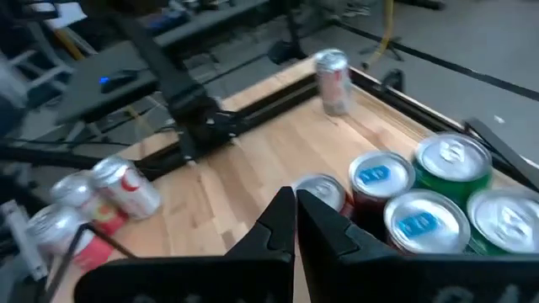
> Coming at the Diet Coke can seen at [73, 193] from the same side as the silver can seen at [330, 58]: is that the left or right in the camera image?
right
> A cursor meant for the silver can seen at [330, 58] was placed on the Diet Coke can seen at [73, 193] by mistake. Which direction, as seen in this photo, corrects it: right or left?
right
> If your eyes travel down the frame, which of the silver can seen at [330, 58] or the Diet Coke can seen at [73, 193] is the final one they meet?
the Diet Coke can
